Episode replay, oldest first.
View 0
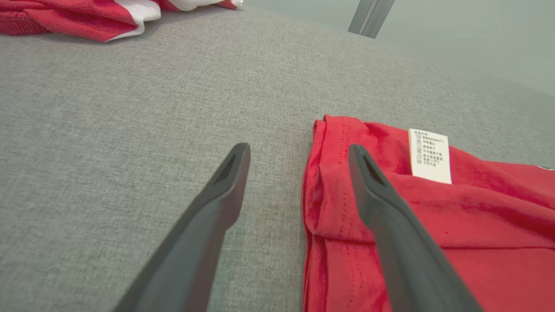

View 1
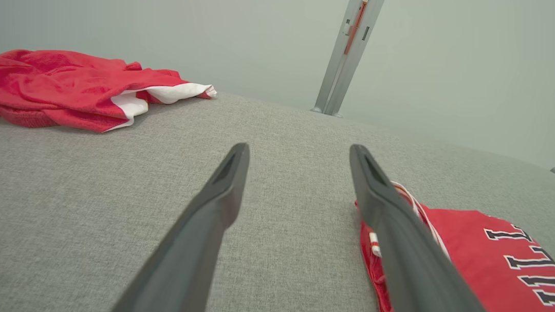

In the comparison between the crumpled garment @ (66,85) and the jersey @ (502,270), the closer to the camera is the jersey.
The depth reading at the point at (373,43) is 639 mm.
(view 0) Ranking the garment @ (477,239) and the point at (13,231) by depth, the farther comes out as the garment @ (477,239).
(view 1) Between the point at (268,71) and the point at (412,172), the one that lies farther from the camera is the point at (268,71).
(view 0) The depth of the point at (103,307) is 110 mm.
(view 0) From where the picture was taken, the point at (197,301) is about 65 mm away.
